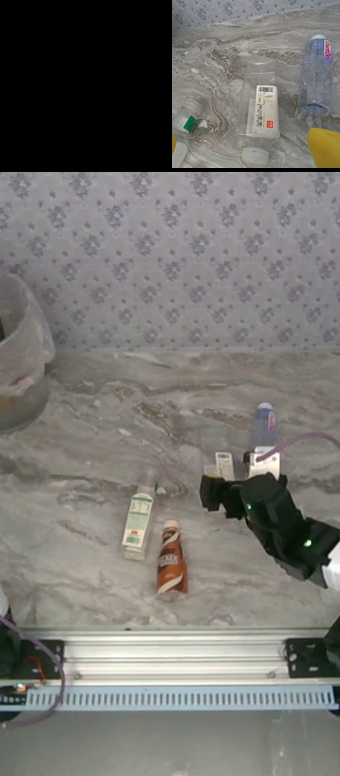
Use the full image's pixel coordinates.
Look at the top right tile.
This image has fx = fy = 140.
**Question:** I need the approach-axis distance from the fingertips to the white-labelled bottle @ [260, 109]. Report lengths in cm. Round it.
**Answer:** 12 cm

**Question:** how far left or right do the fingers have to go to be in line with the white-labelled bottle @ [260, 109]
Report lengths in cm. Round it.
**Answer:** right: 3 cm

